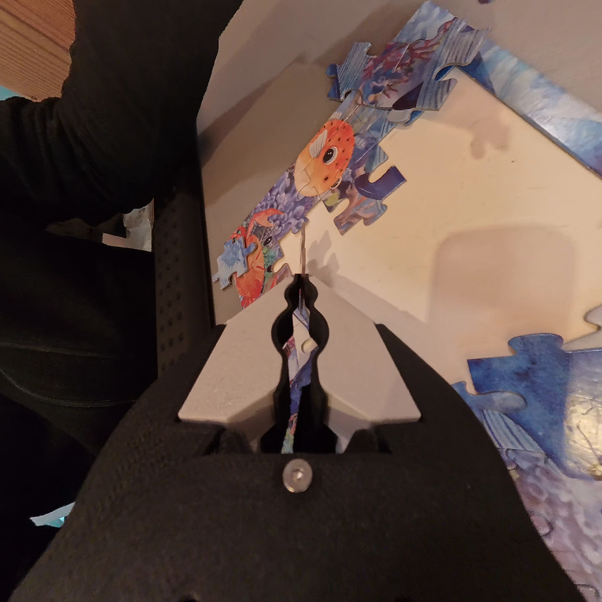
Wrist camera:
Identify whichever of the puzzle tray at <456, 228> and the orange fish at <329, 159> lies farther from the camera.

The orange fish.

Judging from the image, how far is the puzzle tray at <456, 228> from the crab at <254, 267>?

5.9 inches.

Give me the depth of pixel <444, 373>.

4.6 inches.

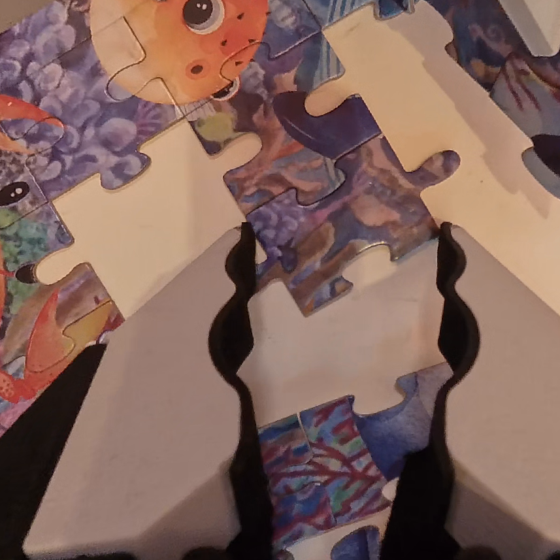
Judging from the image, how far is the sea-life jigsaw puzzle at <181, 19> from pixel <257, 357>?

4.0 inches.

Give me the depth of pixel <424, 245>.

5.9 inches.

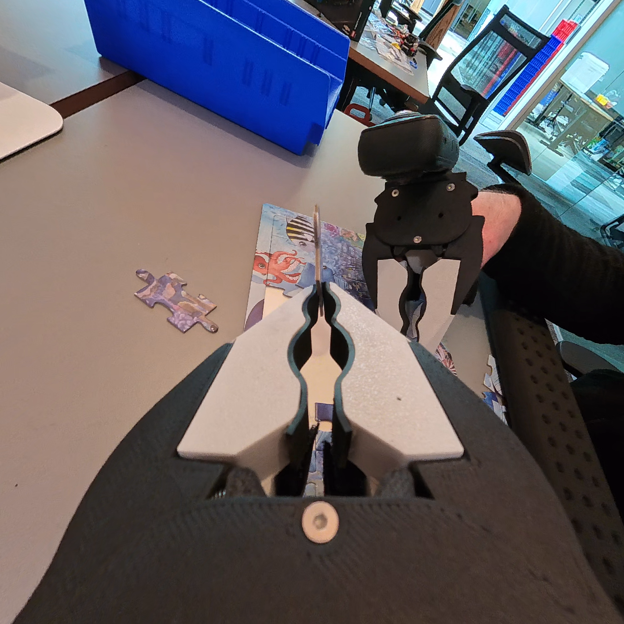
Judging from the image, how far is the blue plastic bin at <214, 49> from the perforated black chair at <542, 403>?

20.2 inches.

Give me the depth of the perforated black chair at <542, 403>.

11.2 inches.

